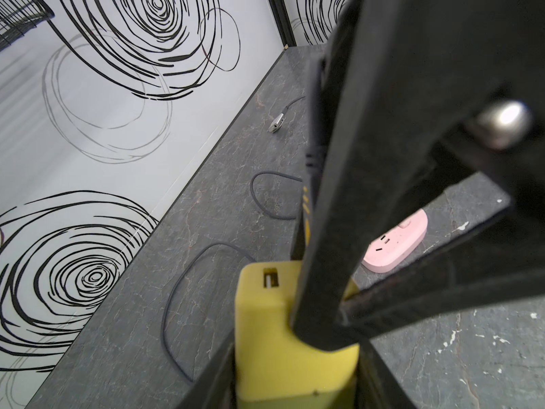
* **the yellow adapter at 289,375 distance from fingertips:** 2.3 cm.
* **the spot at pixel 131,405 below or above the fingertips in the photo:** Below.
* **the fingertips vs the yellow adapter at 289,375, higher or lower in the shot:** Higher.
